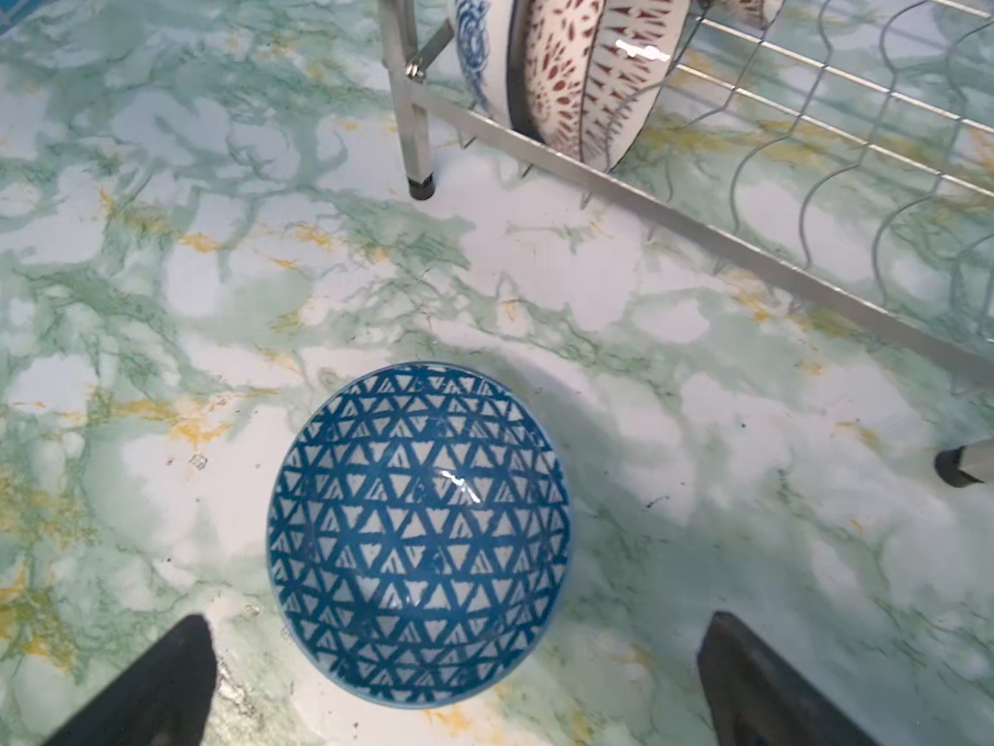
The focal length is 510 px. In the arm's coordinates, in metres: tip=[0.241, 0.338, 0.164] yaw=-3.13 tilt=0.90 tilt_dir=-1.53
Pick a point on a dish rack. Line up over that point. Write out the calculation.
Dish rack: at (875, 137)
Going straight down, the gripper lands at: (454, 624)
Error right in the image ≈ 0.267 m
Error up in the image ≈ 0.264 m
Image right, in the arm's axes = (cos(yaw), sin(yaw)) = (cos(-3.13), sin(-3.13)) = (-1.000, -0.012)
Image up, in the arm's axes = (-sin(yaw), cos(yaw)) = (0.012, -1.000)
Move = error right × image right + error up × image up = 0.267 × (-1.000, -0.012) + 0.264 × (0.012, -1.000) = (-0.264, -0.267) m
New position = tip + move = (0.241, 0.338) + (-0.264, -0.267) = (-0.023, 0.071) m
Length of the move = √((-0.264)² + (-0.267)²) = 0.375 m
Already lined up (within 0.02 m)? 0.375 ≥ 0.02, so no
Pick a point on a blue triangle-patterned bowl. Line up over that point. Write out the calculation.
Blue triangle-patterned bowl: at (420, 529)
Going straight down, the gripper lands at: (454, 624)
Error right in the image ≈ -0.016 m
Error up in the image ≈ 0.036 m
Image right, in the arm's axes = (cos(yaw), sin(yaw)) = (cos(-3.13), sin(-3.13)) = (-1.000, -0.012)
Image up, in the arm's axes = (-sin(yaw), cos(yaw)) = (0.012, -1.000)
Move = error right × image right + error up × image up = -0.016 × (-1.000, -0.012) + 0.036 × (0.012, -1.000) = (0.016, -0.036) m
New position = tip + move = (0.241, 0.338) + (0.016, -0.036) = (0.257, 0.302) m
Length of the move = √(0.016² + (-0.036)²) = 0.039 m
Already lined up (within 0.02 m)? 0.039 ≥ 0.02, so no
